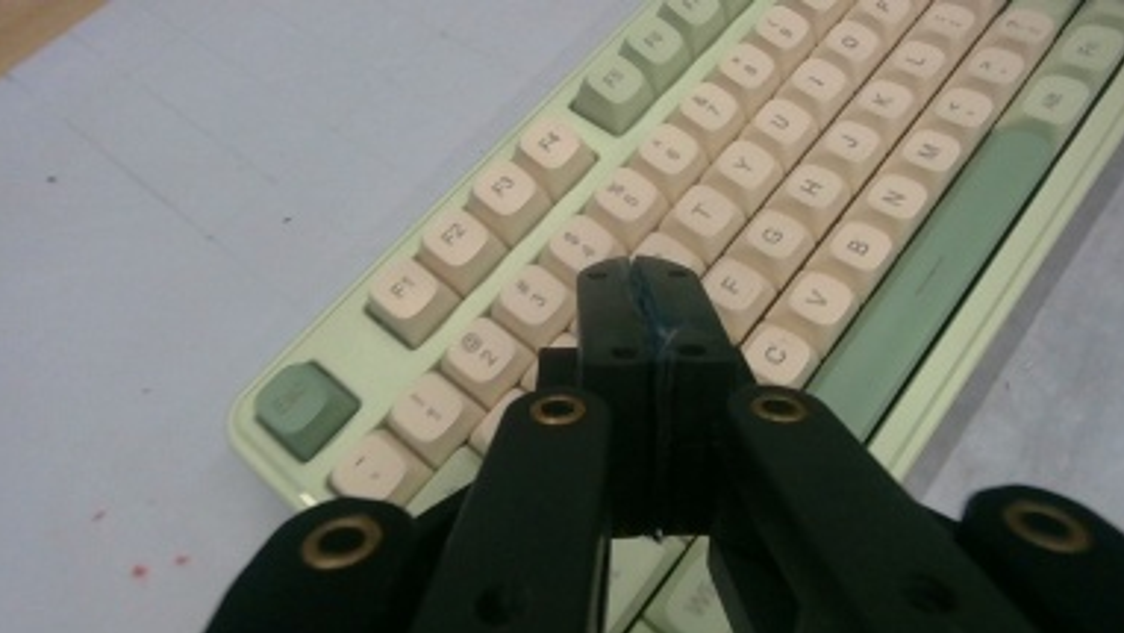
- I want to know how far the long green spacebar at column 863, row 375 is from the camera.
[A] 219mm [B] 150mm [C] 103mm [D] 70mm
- B
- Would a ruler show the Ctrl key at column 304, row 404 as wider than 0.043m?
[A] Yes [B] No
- B
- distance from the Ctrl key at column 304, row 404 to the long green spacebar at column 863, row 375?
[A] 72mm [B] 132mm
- B
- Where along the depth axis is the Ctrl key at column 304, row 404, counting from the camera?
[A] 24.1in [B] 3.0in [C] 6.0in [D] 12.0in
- C
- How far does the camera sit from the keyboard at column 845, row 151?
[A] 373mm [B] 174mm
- B
